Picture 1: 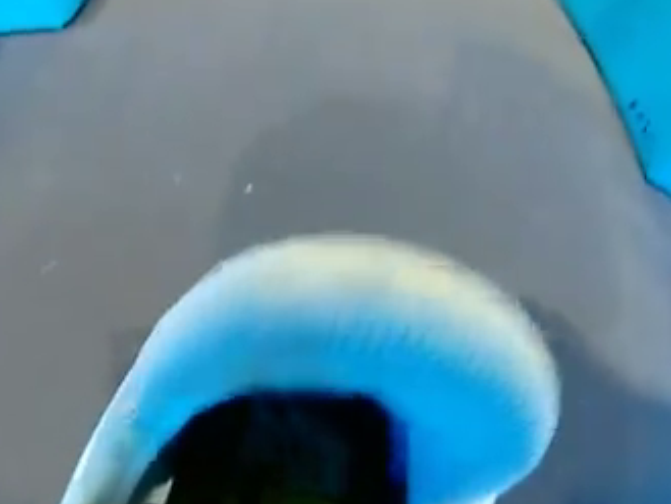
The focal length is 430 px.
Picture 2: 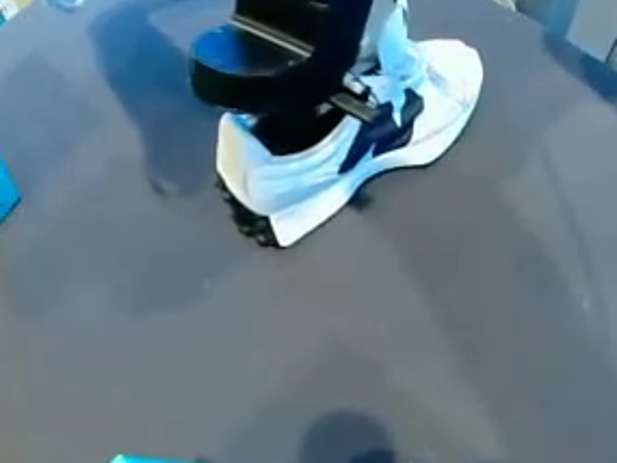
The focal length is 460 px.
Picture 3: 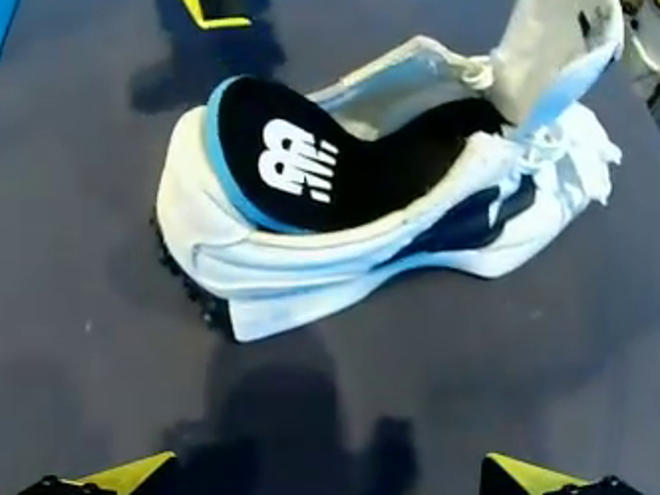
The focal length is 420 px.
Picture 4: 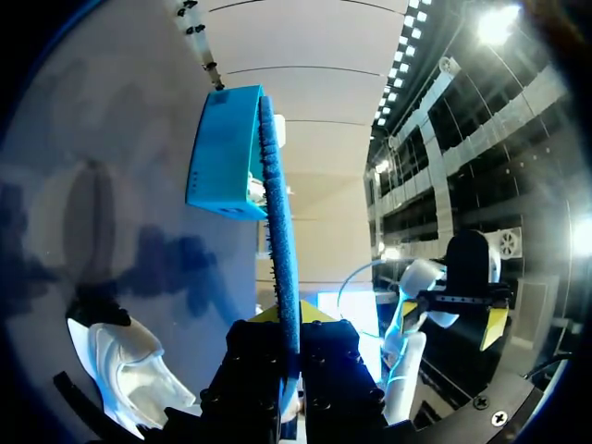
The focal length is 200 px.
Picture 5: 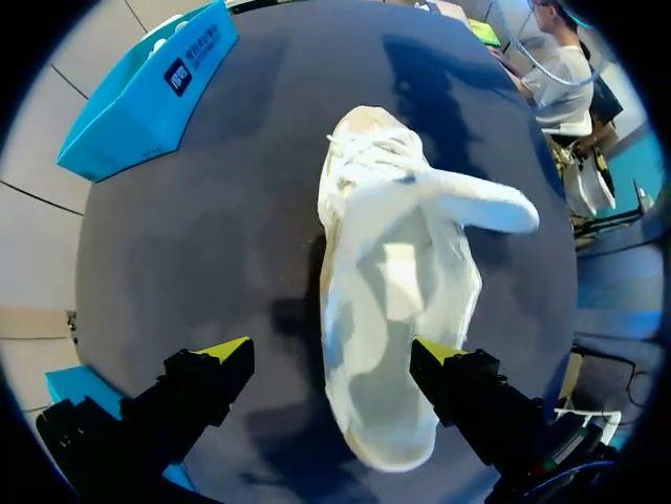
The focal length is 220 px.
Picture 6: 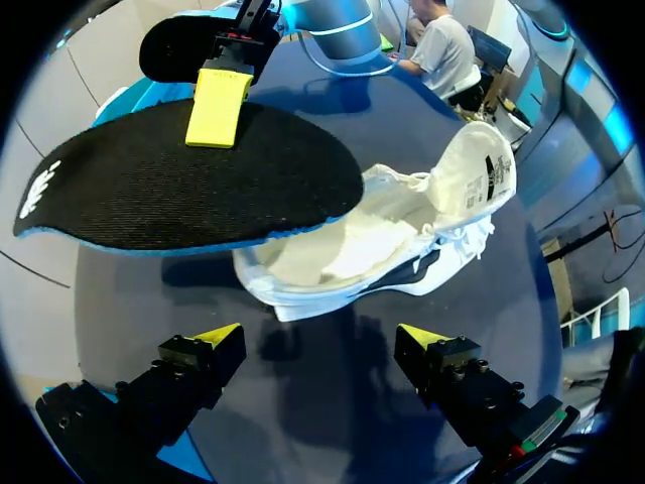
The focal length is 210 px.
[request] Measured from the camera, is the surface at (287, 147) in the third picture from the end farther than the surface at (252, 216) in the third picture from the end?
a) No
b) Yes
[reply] b
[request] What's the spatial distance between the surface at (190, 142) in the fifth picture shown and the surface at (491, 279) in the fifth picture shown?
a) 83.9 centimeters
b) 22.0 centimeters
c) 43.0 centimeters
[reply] c
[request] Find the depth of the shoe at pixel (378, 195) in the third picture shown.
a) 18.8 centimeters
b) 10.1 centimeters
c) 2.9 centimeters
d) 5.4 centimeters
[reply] a
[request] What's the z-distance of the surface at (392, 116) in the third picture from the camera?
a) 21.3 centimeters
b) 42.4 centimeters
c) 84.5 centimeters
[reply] a
